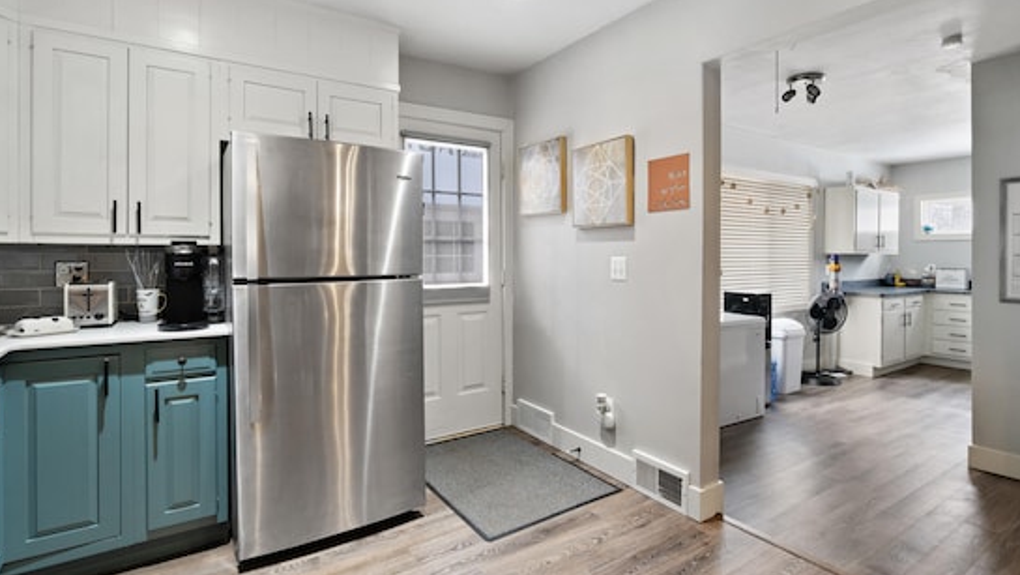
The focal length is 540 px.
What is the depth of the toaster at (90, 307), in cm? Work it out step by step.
Opposite edges: (63, 304), (117, 304)
Actual size ~ 24.2 cm
Size in pixels = 117 - 63 = 54 px
Distance = focal length * actual size / size in pixels = 540 * 24.2 / 54 = 242.0 cm
